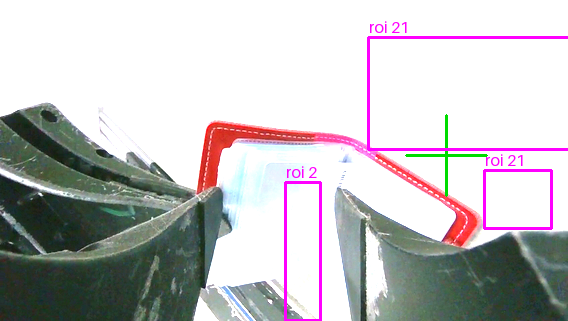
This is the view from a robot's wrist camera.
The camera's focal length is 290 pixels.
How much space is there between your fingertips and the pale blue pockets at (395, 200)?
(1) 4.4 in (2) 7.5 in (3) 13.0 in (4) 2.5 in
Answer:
4
